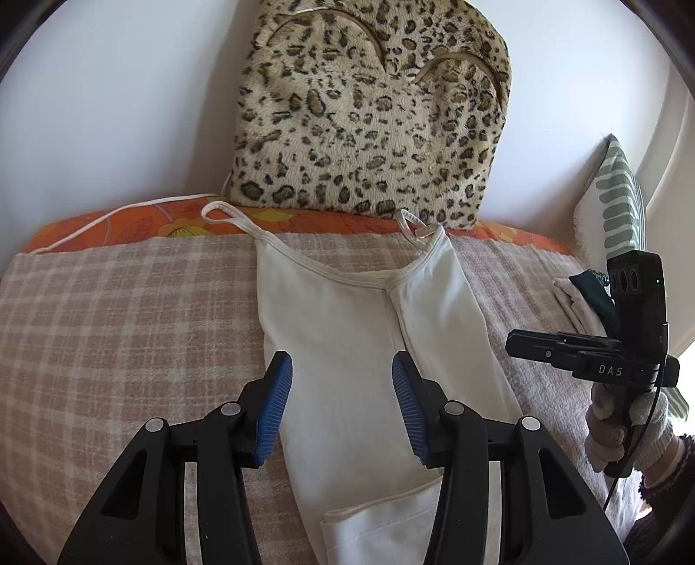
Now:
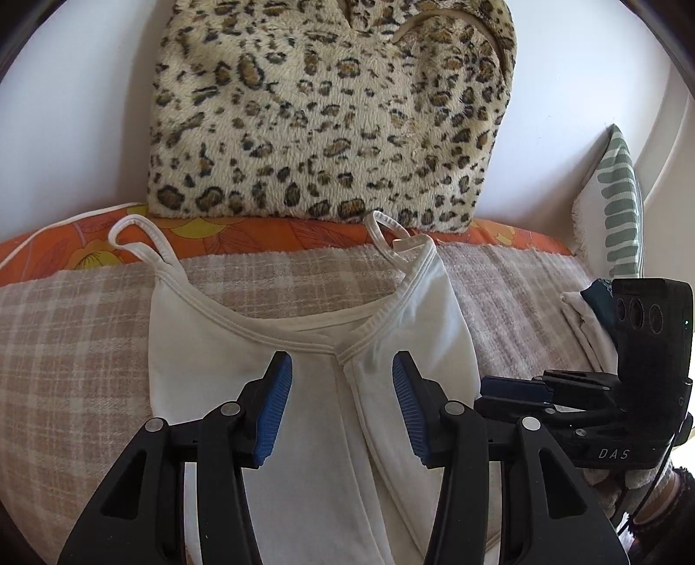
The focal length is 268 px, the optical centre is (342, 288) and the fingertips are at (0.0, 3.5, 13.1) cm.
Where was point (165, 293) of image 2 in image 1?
[269, 250]
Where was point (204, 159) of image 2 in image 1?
[281, 164]
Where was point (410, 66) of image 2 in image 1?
[428, 100]
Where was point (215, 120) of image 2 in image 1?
[289, 136]
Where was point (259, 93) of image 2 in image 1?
[321, 119]
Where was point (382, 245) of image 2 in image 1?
[408, 233]
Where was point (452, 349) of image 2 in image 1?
[459, 299]
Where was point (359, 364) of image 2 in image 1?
[400, 292]
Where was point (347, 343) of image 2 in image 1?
[391, 278]
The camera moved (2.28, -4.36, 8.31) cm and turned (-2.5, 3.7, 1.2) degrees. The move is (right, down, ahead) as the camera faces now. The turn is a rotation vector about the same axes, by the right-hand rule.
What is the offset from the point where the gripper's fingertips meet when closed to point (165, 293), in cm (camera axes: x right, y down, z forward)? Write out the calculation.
Same point in image 1: (269, 250)
Lens distortion: too large to triangulate
Depth by eye ~ 12.9 cm
Right of the camera ~ -10.2 cm
Down from the camera ~ 0.3 cm
Offset = (right, down, depth) - fingertips = (-10.2, 0.3, 12.9) - (0.0, 3.5, 13.1) = (-10.2, -3.2, -0.2) cm
Between the fingers? no
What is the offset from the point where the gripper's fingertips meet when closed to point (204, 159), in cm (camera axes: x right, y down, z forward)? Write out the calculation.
Same point in image 1: (281, 164)
Lens distortion: too large to triangulate
Depth by eye ~ 17.8 cm
Right of the camera ~ -11.2 cm
Down from the camera ~ -10.5 cm
Offset = (right, down, depth) - fingertips = (-11.2, -10.5, 17.8) - (0.0, 3.5, 13.1) = (-11.2, -14.0, 4.7) cm
Between the fingers? no
